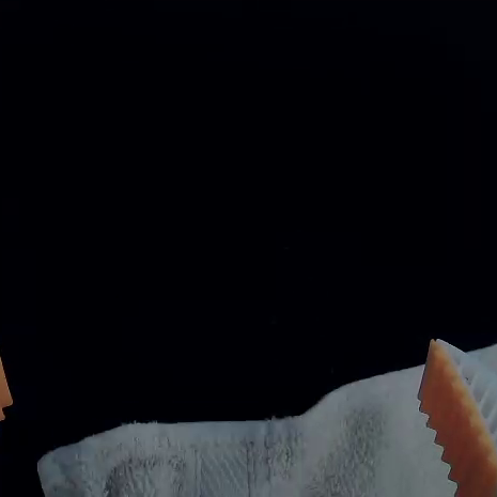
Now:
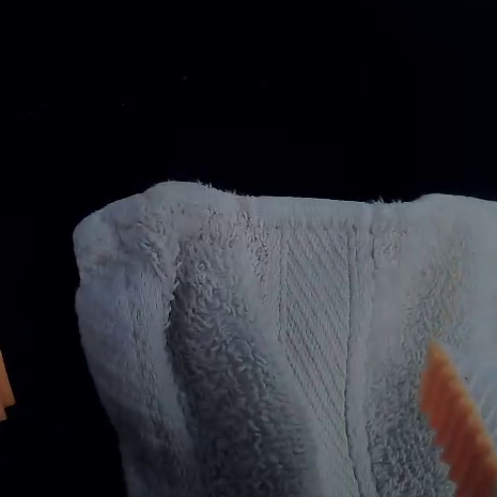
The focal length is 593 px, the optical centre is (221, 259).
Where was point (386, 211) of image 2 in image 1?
[277, 426]
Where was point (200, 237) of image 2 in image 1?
[123, 471]
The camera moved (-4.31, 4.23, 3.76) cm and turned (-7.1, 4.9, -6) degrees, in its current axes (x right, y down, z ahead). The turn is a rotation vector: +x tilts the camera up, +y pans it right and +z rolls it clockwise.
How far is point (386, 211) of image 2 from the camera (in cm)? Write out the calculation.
Match in image 1: (277, 426)
Lens distortion: too large to triangulate
Estimated depth ≈ 14.2 cm
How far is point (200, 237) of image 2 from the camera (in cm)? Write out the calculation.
Match in image 1: (123, 471)
Lens distortion: too large to triangulate
Estimated depth ≈ 12.6 cm
